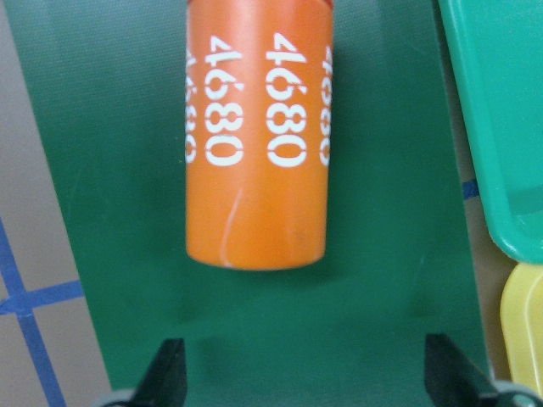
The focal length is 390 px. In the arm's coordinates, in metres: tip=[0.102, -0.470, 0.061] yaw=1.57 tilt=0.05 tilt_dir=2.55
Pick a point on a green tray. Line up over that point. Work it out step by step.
Green tray: at (495, 36)
Where the gripper would land: (302, 345)
Error right in the image ≈ 0.110 m
Error up in the image ≈ 0.140 m
Image right, in the arm's axes = (cos(yaw), sin(yaw)) = (cos(1.57), sin(1.57)) = (0.001, 1.000)
Image up, in the arm's axes = (-sin(yaw), cos(yaw)) = (-1.000, 0.001)
Move = error right × image right + error up × image up = 0.110 × (0.001, 1.000) + 0.140 × (-1.000, 0.001) = (-0.140, 0.110) m
Goal = tip + move = (0.102, -0.470) + (-0.140, 0.110) = (-0.038, -0.360) m
Distance to move = √((-0.140)² + 0.110²) = 0.178 m
Lined up already (within 0.02 m)? 0.178 ≥ 0.02, so no
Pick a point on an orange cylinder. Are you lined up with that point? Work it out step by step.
Orange cylinder: at (259, 93)
Where the gripper would land: (302, 345)
Error right in the image ≈ -0.014 m
Error up in the image ≈ 0.091 m
Image right, in the arm's axes = (cos(yaw), sin(yaw)) = (cos(1.57), sin(1.57)) = (0.001, 1.000)
Image up, in the arm's axes = (-sin(yaw), cos(yaw)) = (-1.000, 0.001)
Move = error right × image right + error up × image up = -0.014 × (0.001, 1.000) + 0.091 × (-1.000, 0.001) = (-0.091, -0.014) m
Goal = tip + move = (0.102, -0.470) + (-0.091, -0.014) = (0.011, -0.484) m
Distance to move = √((-0.091)² + (-0.014)²) = 0.092 m
Lined up (within 0.02 m)? 0.092 ≥ 0.02, so no
